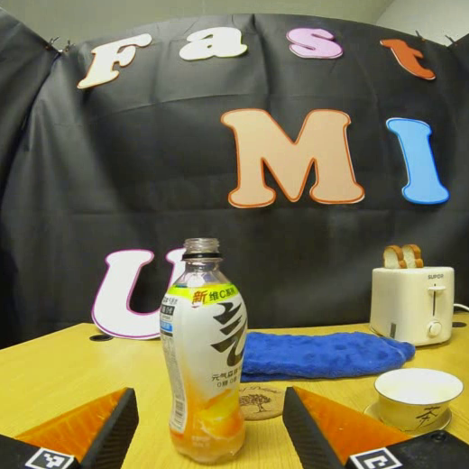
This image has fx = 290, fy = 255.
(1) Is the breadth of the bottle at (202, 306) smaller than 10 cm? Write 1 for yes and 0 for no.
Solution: 1
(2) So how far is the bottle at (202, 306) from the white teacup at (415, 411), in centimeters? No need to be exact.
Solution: 19 cm.
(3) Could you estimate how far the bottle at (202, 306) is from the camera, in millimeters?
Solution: 162 mm.
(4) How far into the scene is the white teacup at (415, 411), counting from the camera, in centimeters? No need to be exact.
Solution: 16 cm.
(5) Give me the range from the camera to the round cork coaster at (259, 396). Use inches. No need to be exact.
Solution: 12 in.
